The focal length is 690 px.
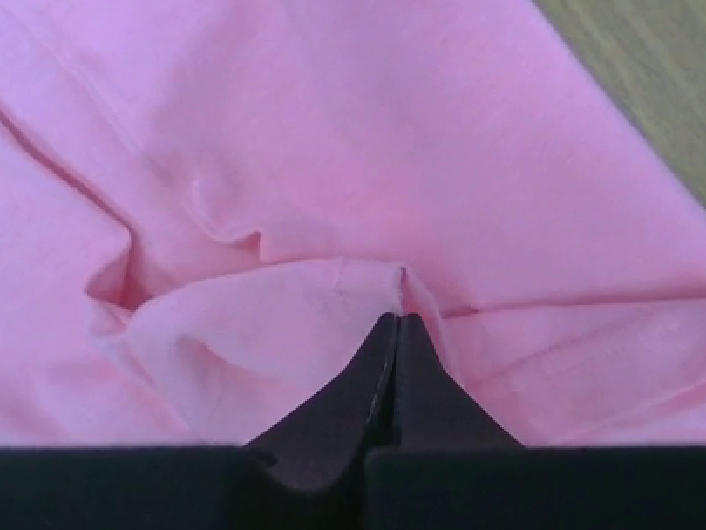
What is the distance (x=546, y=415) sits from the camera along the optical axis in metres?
0.200

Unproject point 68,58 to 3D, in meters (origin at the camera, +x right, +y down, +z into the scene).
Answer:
(-0.073, -0.053, 0.183)

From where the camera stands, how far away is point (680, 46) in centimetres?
17.6

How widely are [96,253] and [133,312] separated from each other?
0.019 m

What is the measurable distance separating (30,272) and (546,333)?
0.145m

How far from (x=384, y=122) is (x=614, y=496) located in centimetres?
16.1

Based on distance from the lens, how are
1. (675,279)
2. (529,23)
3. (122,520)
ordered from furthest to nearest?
(675,279), (529,23), (122,520)

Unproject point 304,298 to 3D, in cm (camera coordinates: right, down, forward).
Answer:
(-1.3, 0.9, 18.9)

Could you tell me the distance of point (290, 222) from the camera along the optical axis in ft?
0.629

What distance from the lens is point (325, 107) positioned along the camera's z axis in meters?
0.183

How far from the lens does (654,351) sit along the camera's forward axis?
0.190m

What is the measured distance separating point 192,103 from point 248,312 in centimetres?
5.7

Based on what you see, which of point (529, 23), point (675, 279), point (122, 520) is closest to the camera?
point (122, 520)

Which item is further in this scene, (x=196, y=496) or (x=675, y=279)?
(x=675, y=279)

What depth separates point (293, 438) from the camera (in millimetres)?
85

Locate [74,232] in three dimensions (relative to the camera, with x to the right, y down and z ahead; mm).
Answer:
(-75, -9, 196)

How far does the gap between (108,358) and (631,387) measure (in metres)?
0.149

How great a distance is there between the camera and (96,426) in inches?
8.11

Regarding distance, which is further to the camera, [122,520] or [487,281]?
[487,281]

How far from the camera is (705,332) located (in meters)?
0.187

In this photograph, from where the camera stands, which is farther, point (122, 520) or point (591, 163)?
point (591, 163)

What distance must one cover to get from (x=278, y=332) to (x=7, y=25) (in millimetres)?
105

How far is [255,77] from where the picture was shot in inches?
7.14
